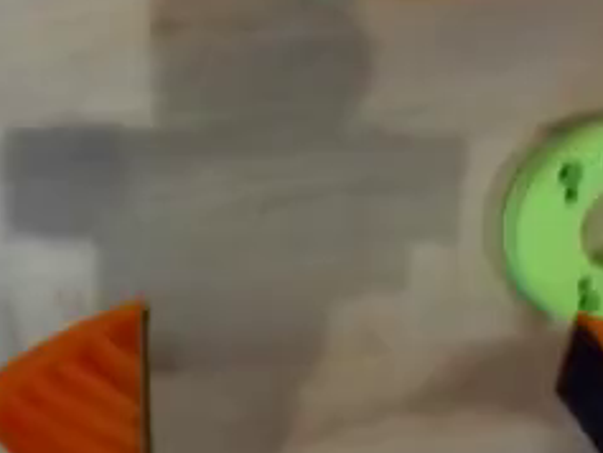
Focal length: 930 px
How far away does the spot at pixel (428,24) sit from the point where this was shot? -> 15.3 inches
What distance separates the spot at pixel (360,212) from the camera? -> 15.7 inches
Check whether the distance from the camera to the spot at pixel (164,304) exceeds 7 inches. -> yep
